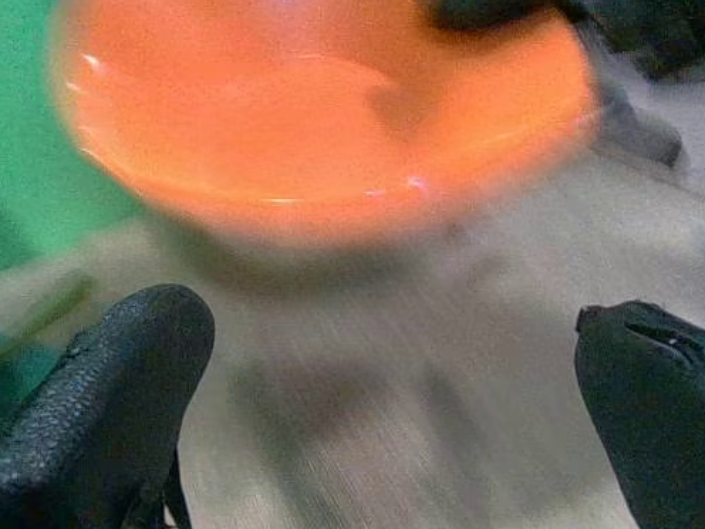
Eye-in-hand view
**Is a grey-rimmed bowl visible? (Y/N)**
N

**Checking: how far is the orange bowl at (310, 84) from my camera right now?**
25.2 cm

